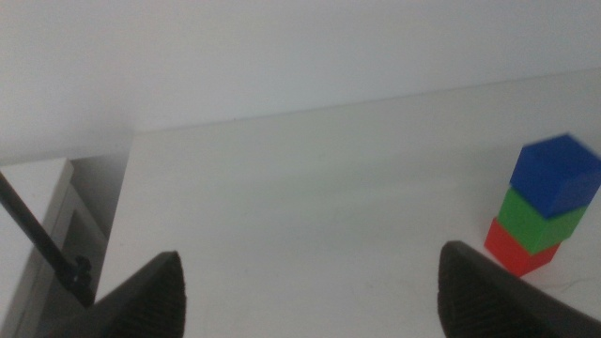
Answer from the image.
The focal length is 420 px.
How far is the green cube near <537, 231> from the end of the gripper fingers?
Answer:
35.1 cm
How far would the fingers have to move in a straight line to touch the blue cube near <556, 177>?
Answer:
32.1 cm
